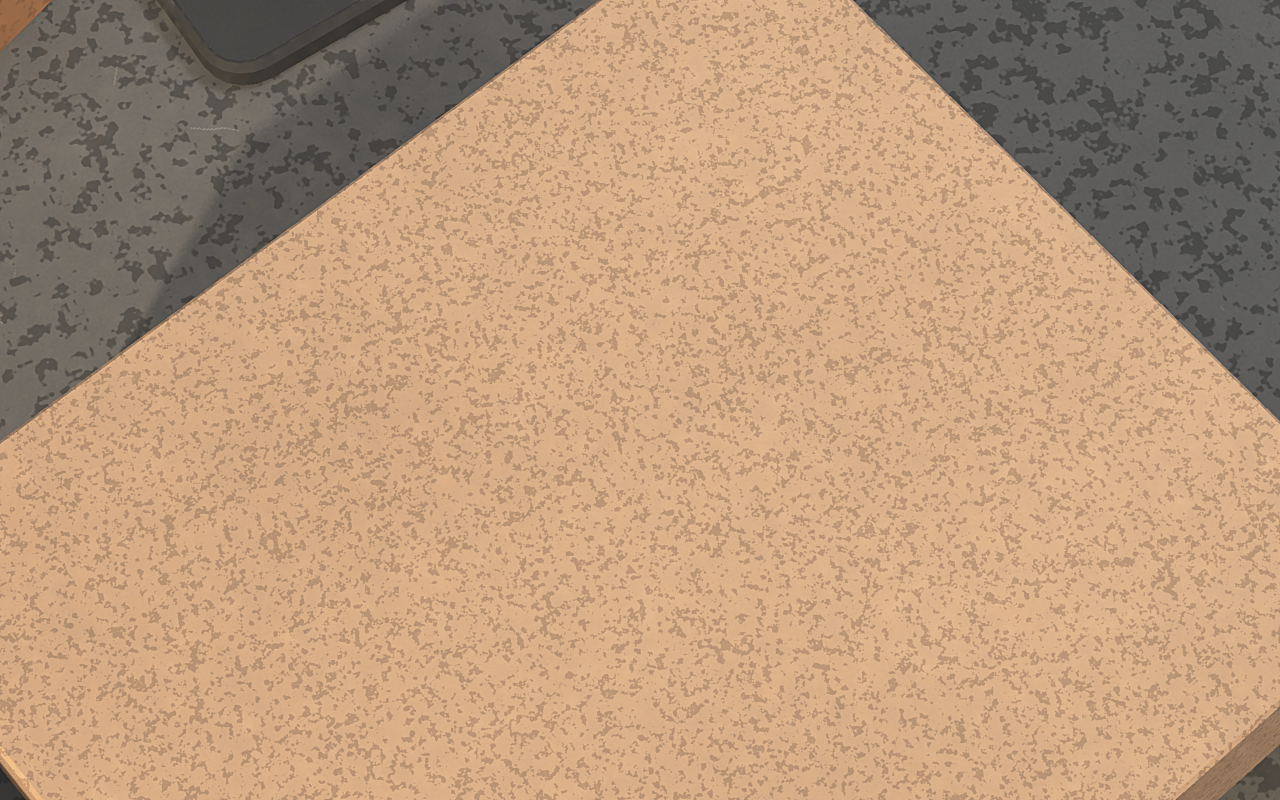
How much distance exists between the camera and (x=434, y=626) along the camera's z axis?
0.486m

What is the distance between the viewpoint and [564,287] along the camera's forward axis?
0.510 meters

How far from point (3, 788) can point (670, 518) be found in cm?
14.6

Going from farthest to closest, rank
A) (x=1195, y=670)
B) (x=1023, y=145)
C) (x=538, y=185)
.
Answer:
(x=1023, y=145)
(x=538, y=185)
(x=1195, y=670)

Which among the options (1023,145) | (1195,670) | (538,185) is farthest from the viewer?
(1023,145)

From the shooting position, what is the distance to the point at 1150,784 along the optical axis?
476mm

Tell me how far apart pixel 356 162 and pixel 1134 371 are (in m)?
0.178

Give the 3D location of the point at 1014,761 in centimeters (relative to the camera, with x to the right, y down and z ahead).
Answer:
(6.1, 5.9, 47.8)

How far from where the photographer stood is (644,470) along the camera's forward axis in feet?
1.630

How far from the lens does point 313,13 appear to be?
1.981ft

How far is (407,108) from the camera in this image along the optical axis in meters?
0.605

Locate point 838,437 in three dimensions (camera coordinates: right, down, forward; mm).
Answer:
(34, 6, 500)

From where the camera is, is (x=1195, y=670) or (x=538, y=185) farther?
(x=538, y=185)

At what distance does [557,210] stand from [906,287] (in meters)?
0.063

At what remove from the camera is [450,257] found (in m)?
0.512

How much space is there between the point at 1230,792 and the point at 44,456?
22.8cm

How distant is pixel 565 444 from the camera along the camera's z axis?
49.8 cm

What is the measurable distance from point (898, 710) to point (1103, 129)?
6.78 inches

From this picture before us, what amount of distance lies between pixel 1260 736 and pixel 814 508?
0.286 ft

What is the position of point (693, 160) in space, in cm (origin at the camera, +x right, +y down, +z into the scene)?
(1.0, -4.3, 52.0)

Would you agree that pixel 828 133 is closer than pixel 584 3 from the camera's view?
Yes

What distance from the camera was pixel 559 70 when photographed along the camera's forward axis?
1.728ft
